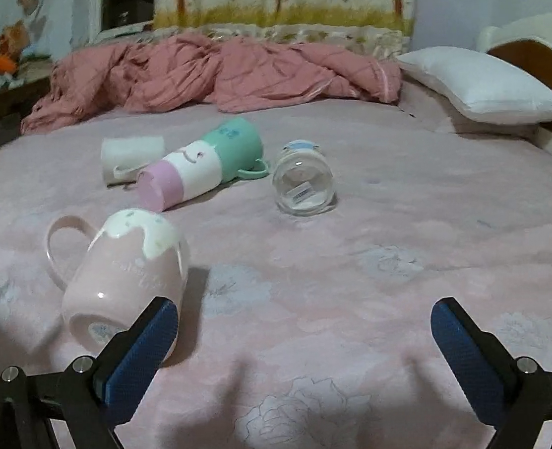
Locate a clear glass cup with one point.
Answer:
(303, 186)

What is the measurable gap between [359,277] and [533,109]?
863mm

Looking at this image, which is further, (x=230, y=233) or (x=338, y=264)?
(x=230, y=233)

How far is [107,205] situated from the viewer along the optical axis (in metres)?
0.41

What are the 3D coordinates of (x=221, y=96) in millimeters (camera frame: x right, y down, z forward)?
(-204, -462, 1028)

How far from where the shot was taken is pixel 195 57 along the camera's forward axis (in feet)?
3.43

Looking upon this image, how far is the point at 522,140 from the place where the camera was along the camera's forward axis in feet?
2.47

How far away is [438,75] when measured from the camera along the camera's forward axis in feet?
2.61

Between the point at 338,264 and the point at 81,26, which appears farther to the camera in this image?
the point at 81,26

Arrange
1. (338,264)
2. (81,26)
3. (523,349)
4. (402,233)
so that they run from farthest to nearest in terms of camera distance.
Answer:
1. (81,26)
2. (402,233)
3. (338,264)
4. (523,349)

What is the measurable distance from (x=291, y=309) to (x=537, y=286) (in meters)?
0.26

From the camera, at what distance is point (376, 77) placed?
1058mm

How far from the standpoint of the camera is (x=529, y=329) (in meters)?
0.18

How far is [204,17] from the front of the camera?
1.13 m

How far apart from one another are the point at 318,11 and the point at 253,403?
140.3 cm

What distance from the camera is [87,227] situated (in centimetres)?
20.9

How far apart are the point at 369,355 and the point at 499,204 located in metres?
0.38

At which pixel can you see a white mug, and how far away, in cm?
(129, 158), 44.9 cm

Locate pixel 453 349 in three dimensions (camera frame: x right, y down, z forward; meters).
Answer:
(0.059, 0.044, 0.085)
